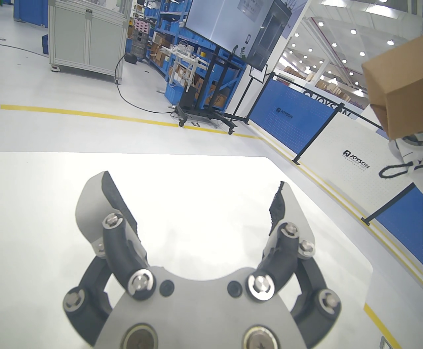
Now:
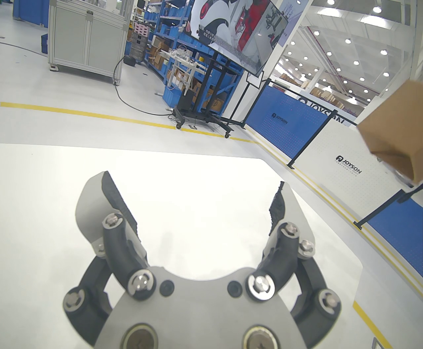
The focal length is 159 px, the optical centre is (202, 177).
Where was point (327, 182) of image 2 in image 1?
[334, 178]
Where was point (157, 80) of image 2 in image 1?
[159, 77]
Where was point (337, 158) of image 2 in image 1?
[345, 153]
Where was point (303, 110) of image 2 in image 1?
[308, 103]
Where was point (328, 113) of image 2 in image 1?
[334, 106]
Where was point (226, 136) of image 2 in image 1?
[229, 132]
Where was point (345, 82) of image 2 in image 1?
[351, 73]
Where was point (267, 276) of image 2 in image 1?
on the gripper
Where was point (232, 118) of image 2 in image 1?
[236, 114]
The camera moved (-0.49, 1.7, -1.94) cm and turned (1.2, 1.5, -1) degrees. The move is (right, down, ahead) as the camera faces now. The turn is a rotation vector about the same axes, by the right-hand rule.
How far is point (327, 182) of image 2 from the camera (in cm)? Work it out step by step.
Match in image 1: (334, 178)
Lens distortion: too large to triangulate
Depth ≈ 266.1 cm
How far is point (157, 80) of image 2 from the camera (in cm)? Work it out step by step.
Match in image 1: (159, 77)
Lens distortion: small
With the camera's turn undone = (159, 77) rotated by (-1.2, -1.5, 1) degrees = (157, 80)
Shift in x = 157 − 157 = 0 px, too small to triangulate
Depth ≈ 408.5 cm
